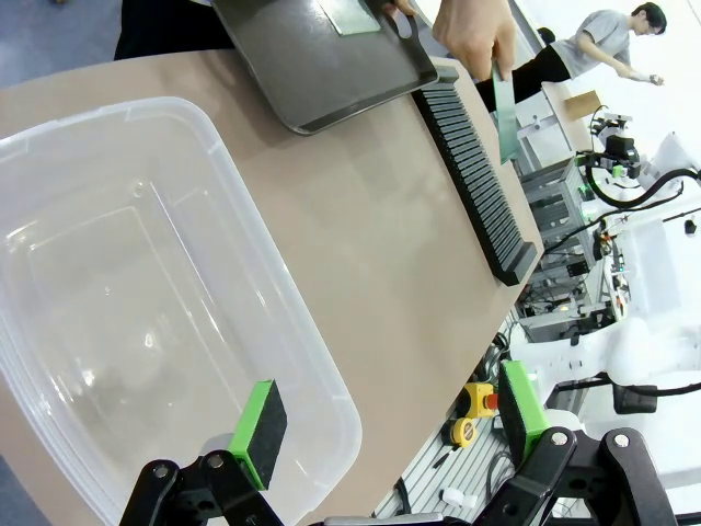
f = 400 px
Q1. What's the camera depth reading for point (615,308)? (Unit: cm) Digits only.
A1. 225.7

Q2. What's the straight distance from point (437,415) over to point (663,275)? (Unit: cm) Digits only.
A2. 247.8

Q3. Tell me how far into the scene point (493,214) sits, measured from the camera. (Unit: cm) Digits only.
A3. 80.4

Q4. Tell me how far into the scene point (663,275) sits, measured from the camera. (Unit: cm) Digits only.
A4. 206.6

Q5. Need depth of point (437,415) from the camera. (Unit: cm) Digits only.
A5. 55.6

